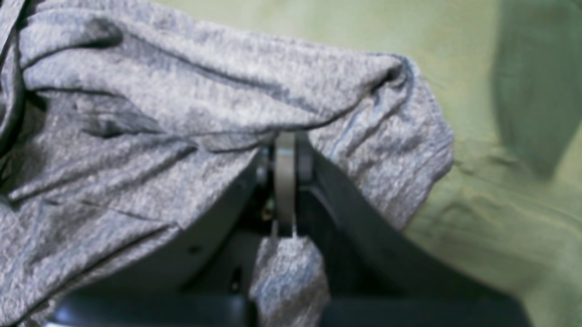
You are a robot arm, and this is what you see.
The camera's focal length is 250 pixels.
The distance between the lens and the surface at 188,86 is 171 millimeters.
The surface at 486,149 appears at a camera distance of 196 millimeters.
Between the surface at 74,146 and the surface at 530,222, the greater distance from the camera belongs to the surface at 530,222.
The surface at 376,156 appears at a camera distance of 173 millimeters.
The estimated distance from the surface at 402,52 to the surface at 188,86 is 165 millimeters.
